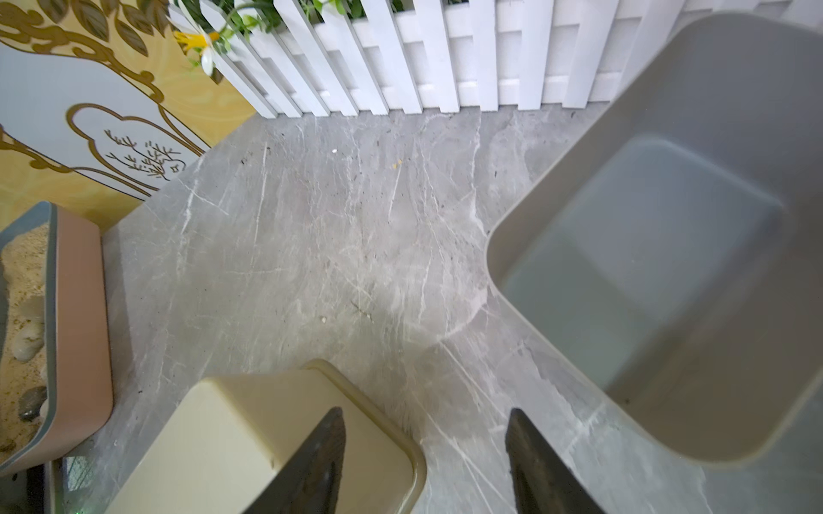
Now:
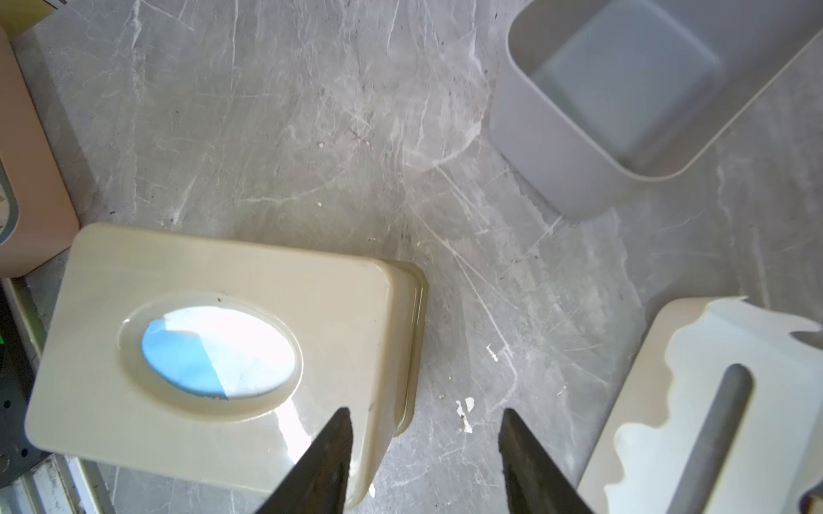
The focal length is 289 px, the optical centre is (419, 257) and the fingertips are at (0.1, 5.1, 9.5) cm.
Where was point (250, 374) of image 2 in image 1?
out of view
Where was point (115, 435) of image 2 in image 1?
out of view
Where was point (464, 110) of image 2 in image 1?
[468, 275]
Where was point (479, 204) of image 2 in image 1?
[491, 390]
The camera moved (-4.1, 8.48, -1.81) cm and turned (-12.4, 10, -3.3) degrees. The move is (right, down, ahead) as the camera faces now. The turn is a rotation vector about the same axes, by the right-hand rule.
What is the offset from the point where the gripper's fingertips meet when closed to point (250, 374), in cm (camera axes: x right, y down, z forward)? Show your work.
Match in image 1: out of view, so can't triangulate
Depth by eye ≈ 14.8 cm
Right of the camera ≈ -8.7 cm
Down from the camera ≈ 5.6 cm
Offset = (right, down, depth) - fingertips = (-8.7, 5.6, 14.8) - (0.1, 5.1, 9.5) = (-8.8, 0.5, 5.3) cm
Would closing now pinch that exact spot? no
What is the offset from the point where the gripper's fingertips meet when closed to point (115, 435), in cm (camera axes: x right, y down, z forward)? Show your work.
Match in image 1: out of view, so can't triangulate
Depth by eye ≈ 14.2 cm
Right of the camera ≈ -15.0 cm
Down from the camera ≈ 8.2 cm
Offset = (right, down, depth) - fingertips = (-15.0, 8.2, 14.2) - (0.1, 5.1, 9.5) = (-15.1, 3.1, 4.7) cm
Would closing now pinch that exact spot? no
